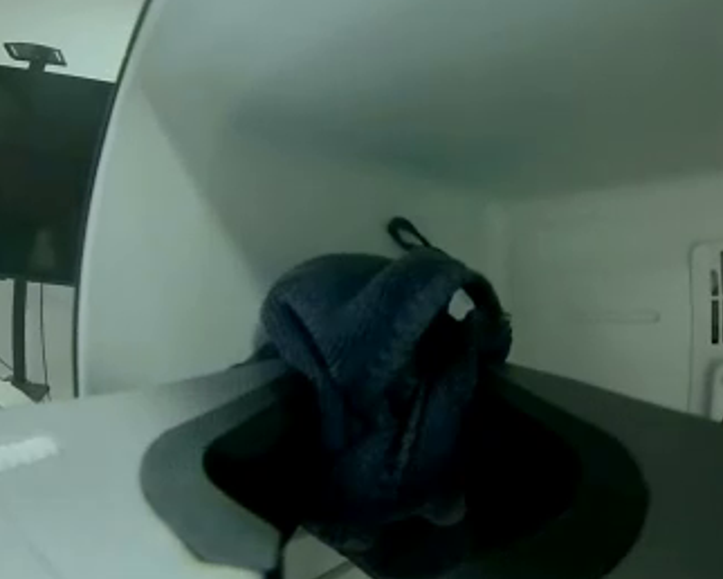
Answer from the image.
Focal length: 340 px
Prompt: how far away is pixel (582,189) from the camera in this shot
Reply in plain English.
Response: The camera is separated from pixel (582,189) by 159 millimetres.

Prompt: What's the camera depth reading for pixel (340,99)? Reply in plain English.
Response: Measured from the camera, pixel (340,99) is 81 millimetres away.

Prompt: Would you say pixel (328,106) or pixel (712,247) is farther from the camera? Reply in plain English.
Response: Depth comparison of pixel (328,106) and pixel (712,247): the farther is pixel (712,247).

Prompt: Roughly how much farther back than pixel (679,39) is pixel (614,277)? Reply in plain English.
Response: The extra depth of pixel (614,277) over pixel (679,39) is 117 millimetres.

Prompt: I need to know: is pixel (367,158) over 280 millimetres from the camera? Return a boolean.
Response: False

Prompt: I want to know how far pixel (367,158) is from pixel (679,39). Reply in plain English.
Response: The actual distance between pixel (367,158) and pixel (679,39) is close to 106 millimetres.

